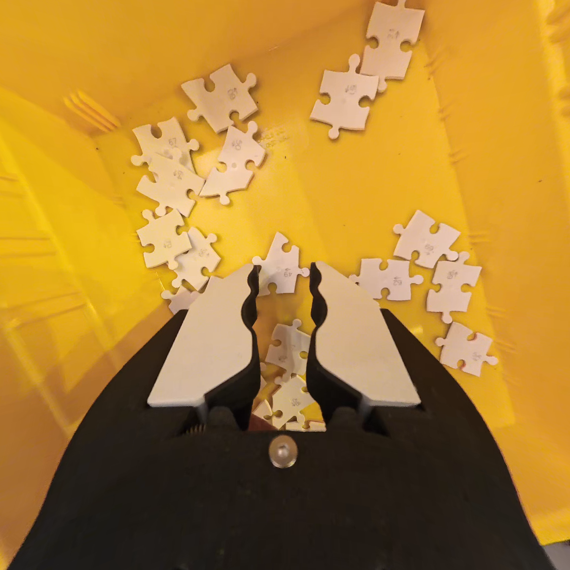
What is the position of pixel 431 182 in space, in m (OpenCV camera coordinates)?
(0.082, -0.057, 0.134)

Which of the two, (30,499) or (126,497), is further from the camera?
(30,499)

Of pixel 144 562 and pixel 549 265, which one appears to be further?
pixel 549 265

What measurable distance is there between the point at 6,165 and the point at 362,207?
6.10 inches

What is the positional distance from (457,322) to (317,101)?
0.495 ft

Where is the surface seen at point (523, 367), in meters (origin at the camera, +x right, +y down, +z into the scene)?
(0.135, 0.047, 0.135)

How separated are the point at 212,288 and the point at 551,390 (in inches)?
7.06

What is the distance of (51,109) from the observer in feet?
0.361

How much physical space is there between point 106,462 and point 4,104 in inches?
5.41

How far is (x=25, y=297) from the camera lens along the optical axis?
0.265 feet

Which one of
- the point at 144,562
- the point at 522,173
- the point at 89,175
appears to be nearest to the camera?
the point at 144,562

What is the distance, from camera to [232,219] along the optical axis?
0.140 m

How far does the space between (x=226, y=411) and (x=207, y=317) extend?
0.038 m

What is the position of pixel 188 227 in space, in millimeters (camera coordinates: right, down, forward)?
(-57, -34, 141)

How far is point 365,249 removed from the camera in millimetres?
141

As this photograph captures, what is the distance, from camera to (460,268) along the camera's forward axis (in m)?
0.140

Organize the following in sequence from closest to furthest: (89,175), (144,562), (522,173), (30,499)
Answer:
(144,562) < (30,499) < (522,173) < (89,175)

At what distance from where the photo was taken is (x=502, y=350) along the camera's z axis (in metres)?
0.146

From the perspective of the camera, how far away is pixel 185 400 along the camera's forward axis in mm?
62

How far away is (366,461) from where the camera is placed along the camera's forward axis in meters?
0.047

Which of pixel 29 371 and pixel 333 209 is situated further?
pixel 333 209

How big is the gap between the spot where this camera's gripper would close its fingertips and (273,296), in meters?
0.019

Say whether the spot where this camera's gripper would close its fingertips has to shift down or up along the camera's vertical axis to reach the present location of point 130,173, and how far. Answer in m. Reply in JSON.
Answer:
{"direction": "up", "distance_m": 0.053}

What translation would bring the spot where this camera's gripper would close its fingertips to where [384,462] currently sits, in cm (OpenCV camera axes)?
(2.0, 4.5, -9.6)

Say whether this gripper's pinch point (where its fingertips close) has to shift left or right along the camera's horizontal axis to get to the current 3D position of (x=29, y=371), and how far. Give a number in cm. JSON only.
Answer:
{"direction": "left", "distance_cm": 8.2}

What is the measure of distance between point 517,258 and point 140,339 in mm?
190

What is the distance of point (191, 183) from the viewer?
0.435 ft
